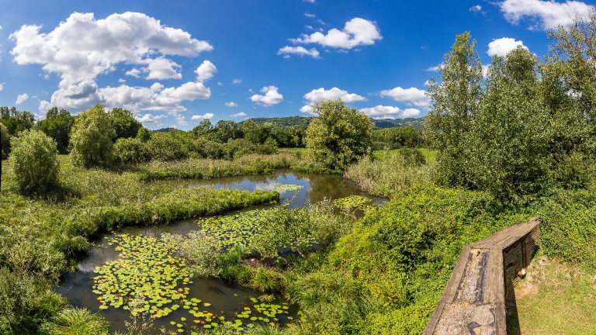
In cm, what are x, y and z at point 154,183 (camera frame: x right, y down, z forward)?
(-1232, 136, 2683)

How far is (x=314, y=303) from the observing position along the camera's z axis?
381 inches

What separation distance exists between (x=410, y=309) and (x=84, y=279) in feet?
36.1

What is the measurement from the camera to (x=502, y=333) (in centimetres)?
479

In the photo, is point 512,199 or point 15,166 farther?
point 15,166

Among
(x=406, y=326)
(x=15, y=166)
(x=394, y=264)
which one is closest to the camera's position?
(x=406, y=326)

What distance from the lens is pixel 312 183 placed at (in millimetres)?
31984

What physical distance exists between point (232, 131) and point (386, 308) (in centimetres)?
6927

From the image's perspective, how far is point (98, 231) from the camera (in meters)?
15.2

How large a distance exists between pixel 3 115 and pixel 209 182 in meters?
54.7

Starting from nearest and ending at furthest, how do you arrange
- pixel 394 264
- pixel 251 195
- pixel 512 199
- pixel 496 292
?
pixel 496 292, pixel 394 264, pixel 512 199, pixel 251 195

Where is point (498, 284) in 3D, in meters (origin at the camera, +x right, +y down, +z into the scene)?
(4.05, 2.37, 6.33)

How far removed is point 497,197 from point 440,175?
5468 millimetres

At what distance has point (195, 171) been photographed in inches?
1265

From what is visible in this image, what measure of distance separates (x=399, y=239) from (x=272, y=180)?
24.0 metres

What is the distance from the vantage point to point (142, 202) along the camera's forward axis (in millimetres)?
18375

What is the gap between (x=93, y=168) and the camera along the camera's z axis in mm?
28312

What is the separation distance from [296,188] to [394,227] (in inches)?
720

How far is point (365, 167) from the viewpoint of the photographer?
2980cm

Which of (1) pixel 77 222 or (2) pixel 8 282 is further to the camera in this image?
(1) pixel 77 222

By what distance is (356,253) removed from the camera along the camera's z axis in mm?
10750

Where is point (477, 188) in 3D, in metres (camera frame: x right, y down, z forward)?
(8.35, 0.99, 14.57)

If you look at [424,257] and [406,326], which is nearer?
[406,326]
